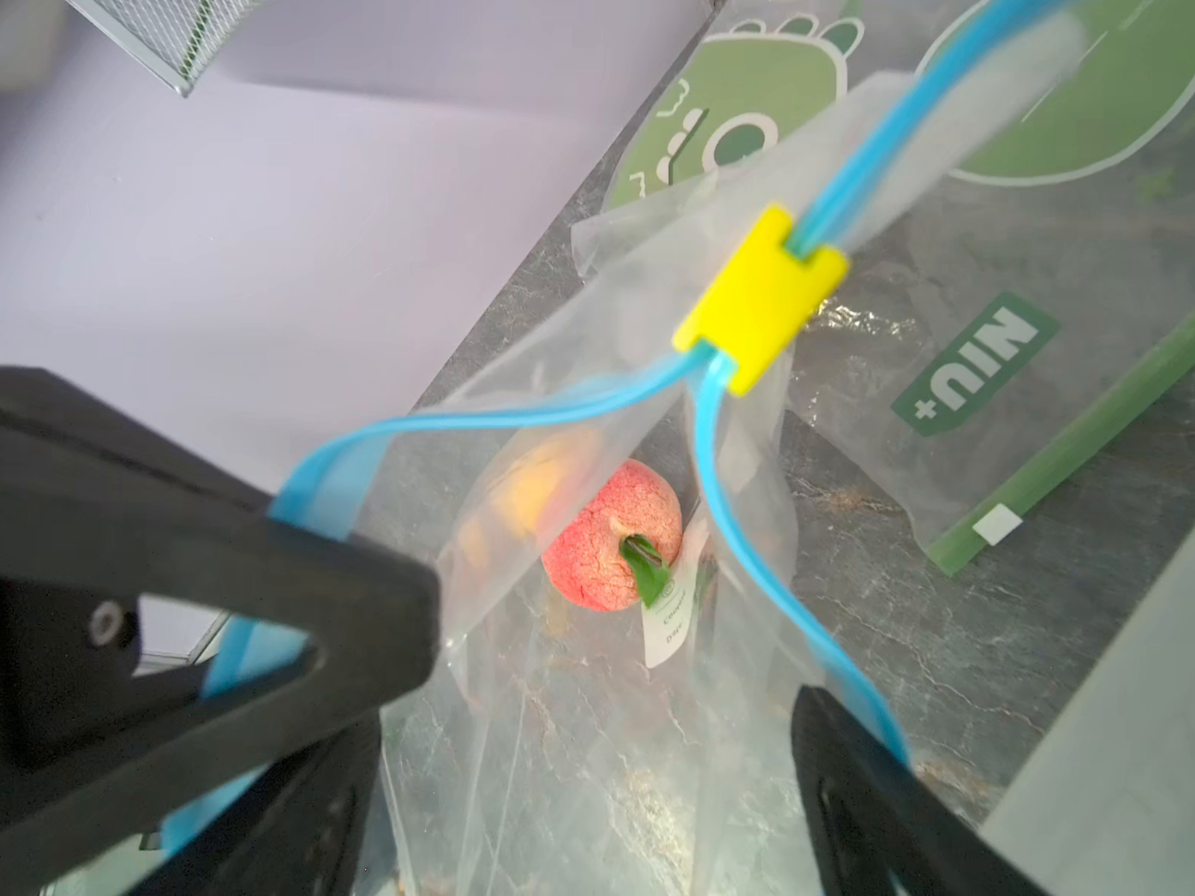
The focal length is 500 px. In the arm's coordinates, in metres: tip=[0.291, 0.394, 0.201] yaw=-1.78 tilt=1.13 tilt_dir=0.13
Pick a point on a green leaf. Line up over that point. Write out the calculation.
Green leaf: at (649, 570)
Where the gripper would land: (826, 754)
Error right in the picture ≈ -0.066 m
Error up in the picture ≈ 0.082 m
Picture right, in the arm's axes = (cos(yaw), sin(yaw)) = (cos(-1.78), sin(-1.78)) = (-0.208, -0.978)
Picture up, in the arm's axes = (-sin(yaw), cos(yaw)) = (0.978, -0.208)
Move = error right * picture right + error up * picture up = -0.066 * (-0.208, -0.978) + 0.082 * (0.978, -0.208) = (0.094, 0.047) m
Goal = tip + move = (0.291, 0.394) + (0.094, 0.047) = (0.385, 0.441) m
Length of the move = sqrt(0.094^2 + 0.047^2) = 0.105 m
Already lined up (within 0.02 m)? 0.105 >= 0.02, so no
